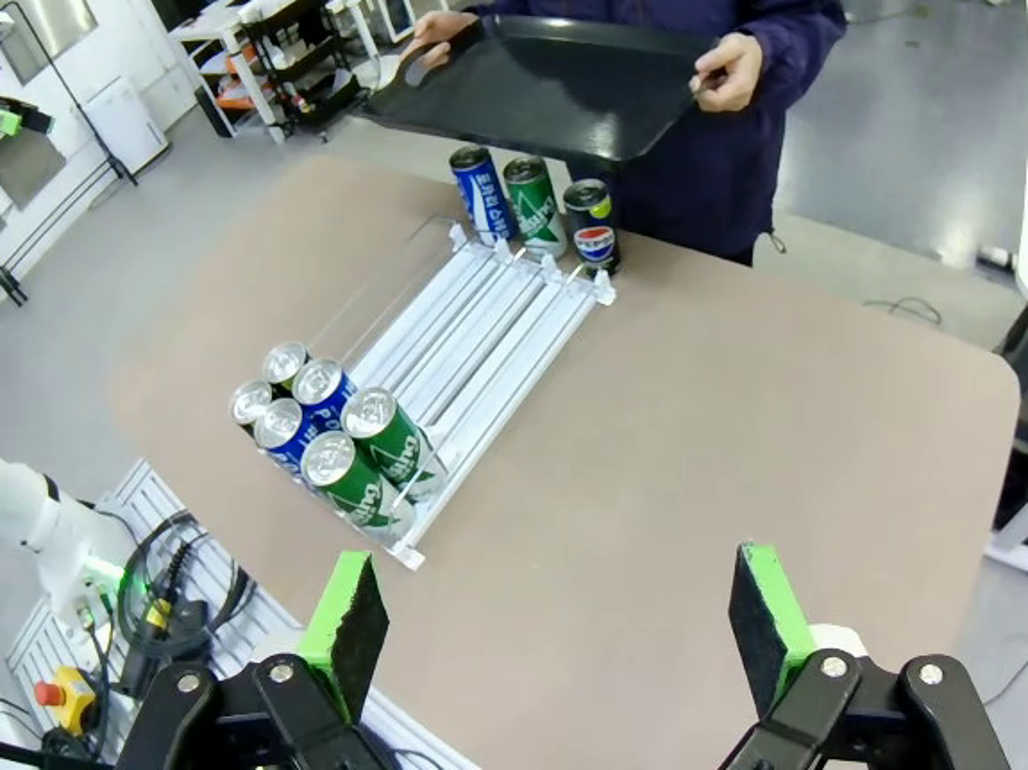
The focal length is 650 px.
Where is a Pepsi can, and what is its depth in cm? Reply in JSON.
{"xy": [589, 202], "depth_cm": 68.7}
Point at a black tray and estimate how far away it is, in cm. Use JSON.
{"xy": [564, 90], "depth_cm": 67.5}
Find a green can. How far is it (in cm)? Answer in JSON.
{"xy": [342, 470], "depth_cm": 50.8}
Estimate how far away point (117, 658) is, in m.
0.699
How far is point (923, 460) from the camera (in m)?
0.556
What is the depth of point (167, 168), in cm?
321.6
